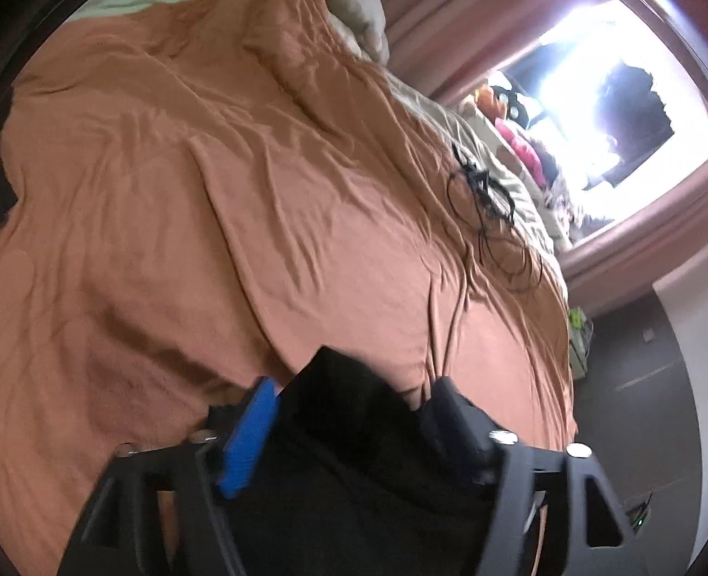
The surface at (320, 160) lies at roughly 408 mm from the camera.
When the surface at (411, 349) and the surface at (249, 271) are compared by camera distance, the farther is the surface at (411, 349).
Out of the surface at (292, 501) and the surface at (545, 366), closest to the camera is the surface at (292, 501).
